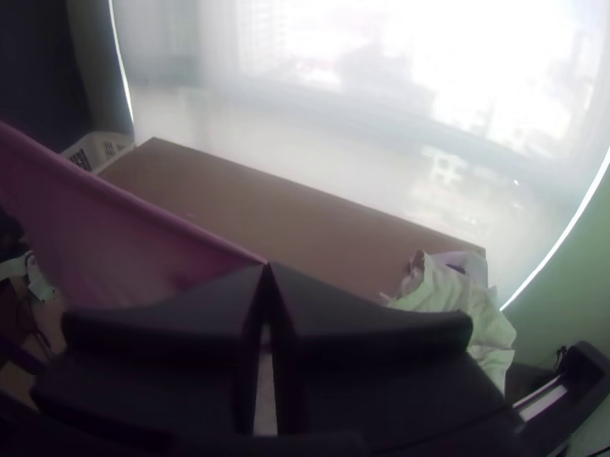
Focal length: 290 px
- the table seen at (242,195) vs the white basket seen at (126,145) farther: white basket
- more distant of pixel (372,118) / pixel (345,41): pixel (372,118)
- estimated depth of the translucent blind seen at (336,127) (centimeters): 80.3
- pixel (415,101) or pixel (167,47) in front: pixel (415,101)
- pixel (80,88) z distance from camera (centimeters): 104.5
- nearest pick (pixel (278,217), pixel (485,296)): pixel (485,296)
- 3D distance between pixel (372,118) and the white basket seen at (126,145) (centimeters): 89.4
